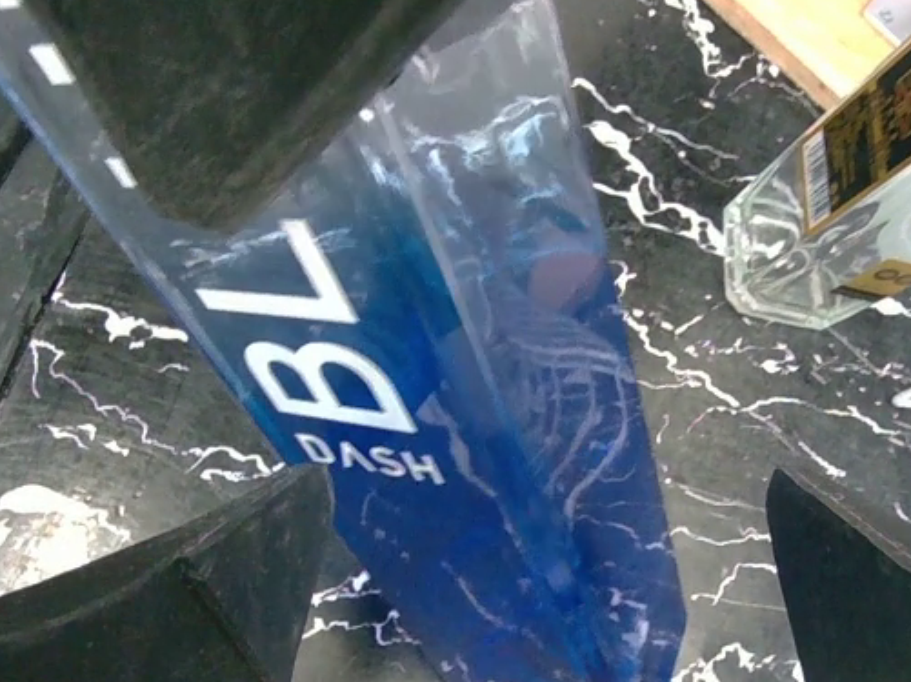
Prompt: Suppose an object were set at the exact midpoint of the black-and-gold label located at (880, 128) and the blue bottle located at (393, 304). Would it show up right of the black-and-gold label located at (880, 128) in the image?
Response: No

Prompt: Would the blue bottle located at (393, 304) need a longer hook than the black-and-gold label located at (880, 128) to pull it in to the camera?
Response: No

Prompt: A person faces the camera. To push the black-and-gold label located at (880, 128) toward the blue bottle located at (393, 304), which way should they slide it, their right or left?
Response: Right

Prompt: Sorting objects by depth in ascending order, with depth measured from the camera, which comes last, the blue bottle located at (393, 304) or the black-and-gold label located at (880, 128)?
Response: The black-and-gold label

Prompt: If you convert top-origin pixel y to y-up coordinates using y' = height - y, which has the smaller y', the blue bottle located at (393, 304) or the black-and-gold label located at (880, 128)?
Response: The blue bottle

